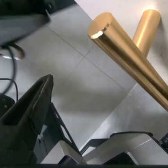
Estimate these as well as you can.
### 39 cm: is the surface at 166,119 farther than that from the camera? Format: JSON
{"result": true}

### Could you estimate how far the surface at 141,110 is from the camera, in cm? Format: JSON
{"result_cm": 80.2}

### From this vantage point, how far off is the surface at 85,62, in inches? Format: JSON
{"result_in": 25.6}

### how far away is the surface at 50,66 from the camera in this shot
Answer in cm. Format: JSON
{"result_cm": 62.7}

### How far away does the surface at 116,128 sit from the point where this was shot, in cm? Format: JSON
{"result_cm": 88.2}

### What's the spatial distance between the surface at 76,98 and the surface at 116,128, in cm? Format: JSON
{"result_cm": 31.7}

